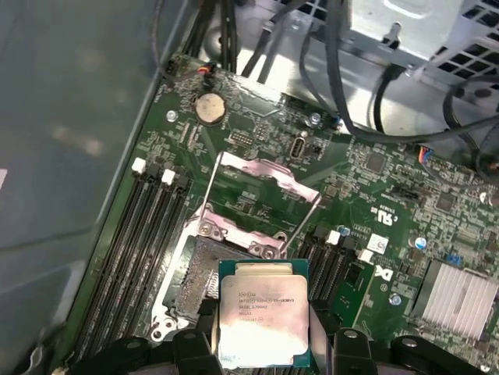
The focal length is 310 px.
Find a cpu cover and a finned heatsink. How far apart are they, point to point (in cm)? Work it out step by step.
Cpu cover: at (270, 169), depth: about 21.5 cm
Finned heatsink: at (459, 294), depth: about 21.1 cm
Difference across the image: about 15.6 cm
Depth difference = 21.5 - 21.1 = 0.4 cm
Straight-line distance = sqrt(difference across the image^2 + depth difference^2) = sqrt(15.6^2 + 0.4^2) = 15.6 cm
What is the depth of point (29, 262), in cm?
15.0
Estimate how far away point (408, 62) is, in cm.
14.6
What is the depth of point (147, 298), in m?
0.215
